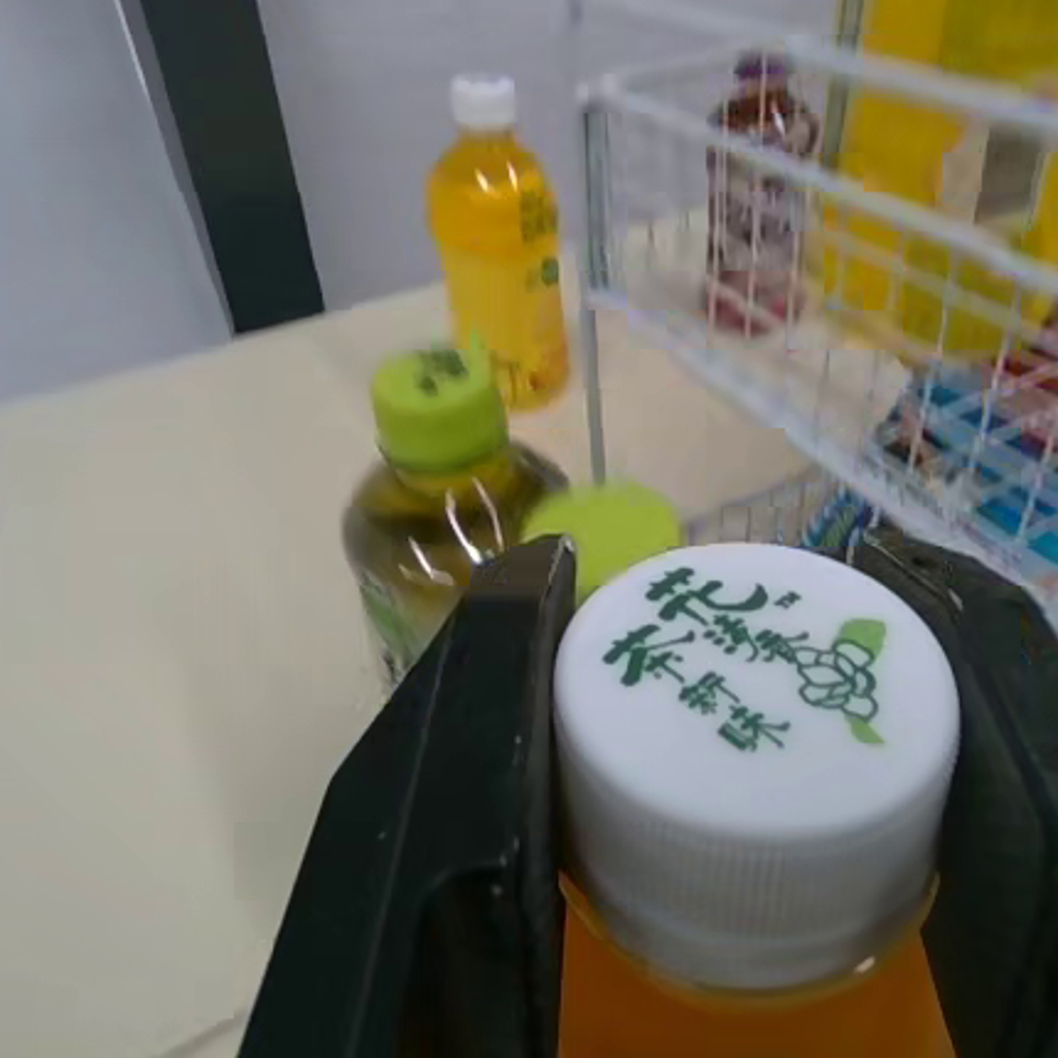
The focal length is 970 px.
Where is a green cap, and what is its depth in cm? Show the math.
Location: (434, 394)
Edge pixels: (374, 418), (501, 401)
Apparent size = √((501 - 374)² + (418 - 401)²) = 128 px
Physical size ≈ 2.9 cm
Distance = focal length · physical size / apparent size = 970 · 2.9 / 128 = 22.0 cm
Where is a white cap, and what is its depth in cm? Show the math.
Location: (761, 719)
Edge pixels: (756, 547), (756, 987)
Apparent size = 987 - 547 = 440 px
Physical size ≈ 3.5 cm
Distance = focal length · physical size / apparent size = 970 · 3.5 / 440 = 7.7 cm
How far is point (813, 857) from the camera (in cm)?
6.4
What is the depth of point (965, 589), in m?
0.082
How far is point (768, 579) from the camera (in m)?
0.084
